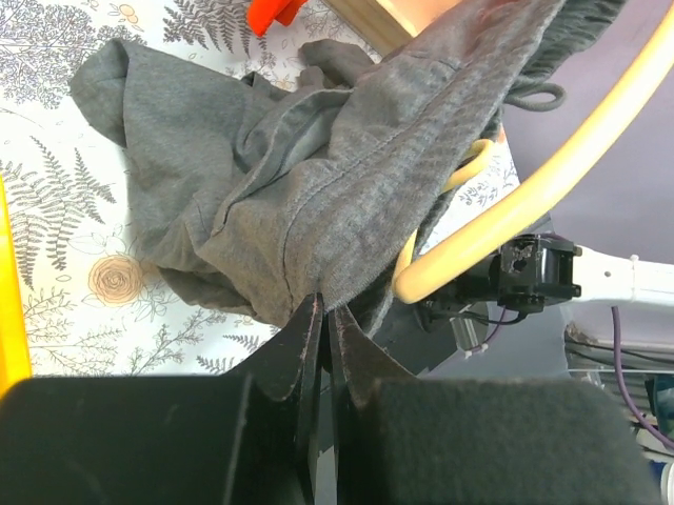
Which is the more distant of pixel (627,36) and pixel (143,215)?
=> pixel (627,36)
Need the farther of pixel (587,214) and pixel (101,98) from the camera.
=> pixel (587,214)
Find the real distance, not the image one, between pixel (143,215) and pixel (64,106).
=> about 0.101 m
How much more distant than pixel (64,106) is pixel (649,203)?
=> about 0.310 m
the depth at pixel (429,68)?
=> about 0.208 m
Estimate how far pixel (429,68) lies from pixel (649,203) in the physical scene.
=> about 0.603 m
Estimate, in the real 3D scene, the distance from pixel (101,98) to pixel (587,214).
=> about 0.724 m
